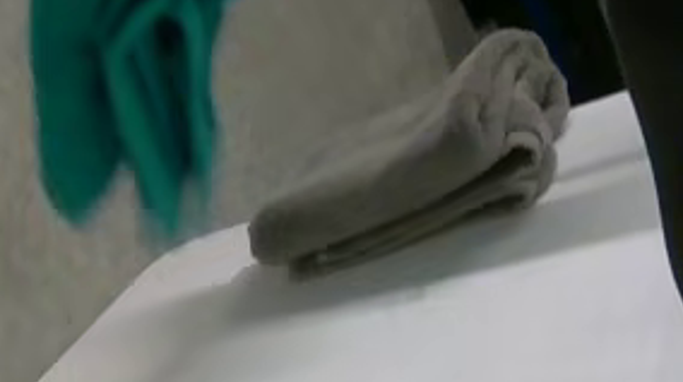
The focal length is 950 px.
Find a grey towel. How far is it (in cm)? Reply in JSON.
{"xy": [460, 152], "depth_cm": 58.2}
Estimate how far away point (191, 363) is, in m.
0.669
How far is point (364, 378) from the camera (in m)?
0.519
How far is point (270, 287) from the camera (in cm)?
71.9
